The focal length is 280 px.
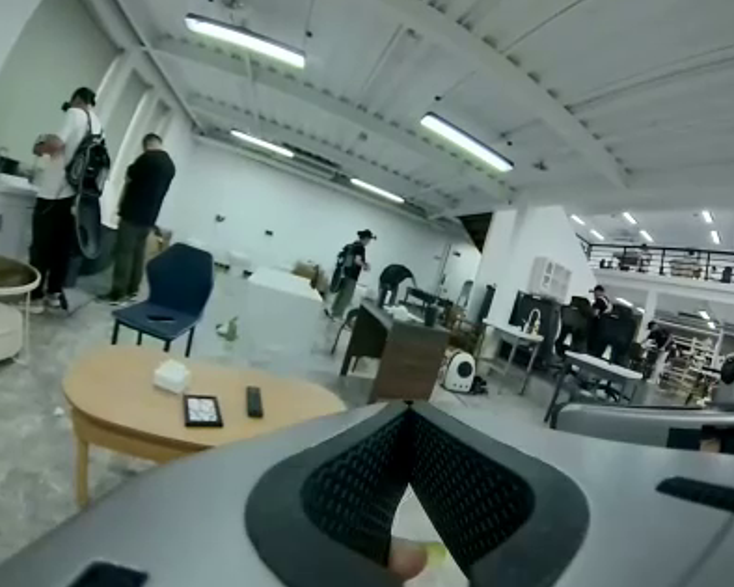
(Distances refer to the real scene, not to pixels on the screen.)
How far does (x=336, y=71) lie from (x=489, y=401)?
3911 millimetres

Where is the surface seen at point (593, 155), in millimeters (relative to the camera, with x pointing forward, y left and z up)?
(1922, -2110, 1268)

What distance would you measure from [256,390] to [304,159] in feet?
15.753

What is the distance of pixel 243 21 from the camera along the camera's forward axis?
190.4 centimetres

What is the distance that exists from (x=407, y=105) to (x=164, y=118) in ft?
13.884

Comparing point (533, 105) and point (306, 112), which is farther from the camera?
point (306, 112)

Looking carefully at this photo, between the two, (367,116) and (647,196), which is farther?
(367,116)

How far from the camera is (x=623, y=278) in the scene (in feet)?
13.531

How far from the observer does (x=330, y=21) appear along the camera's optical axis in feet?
5.747

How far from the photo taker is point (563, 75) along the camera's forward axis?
56.22 inches

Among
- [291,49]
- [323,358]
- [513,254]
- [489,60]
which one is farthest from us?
[513,254]

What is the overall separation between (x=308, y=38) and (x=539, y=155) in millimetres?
2813

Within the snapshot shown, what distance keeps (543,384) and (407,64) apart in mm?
3757

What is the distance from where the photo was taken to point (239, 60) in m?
2.569

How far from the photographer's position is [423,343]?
1.875m

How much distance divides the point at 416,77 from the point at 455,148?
135.9cm

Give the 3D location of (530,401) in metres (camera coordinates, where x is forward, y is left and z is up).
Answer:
(2.931, -1.894, -1.341)

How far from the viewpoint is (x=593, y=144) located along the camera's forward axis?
189.8cm

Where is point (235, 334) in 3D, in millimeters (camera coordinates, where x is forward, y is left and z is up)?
(2514, 1206, -388)

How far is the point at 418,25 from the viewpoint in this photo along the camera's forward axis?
1341 millimetres

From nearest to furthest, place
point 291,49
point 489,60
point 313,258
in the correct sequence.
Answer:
point 489,60
point 291,49
point 313,258

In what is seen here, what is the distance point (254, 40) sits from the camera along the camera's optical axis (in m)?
1.758
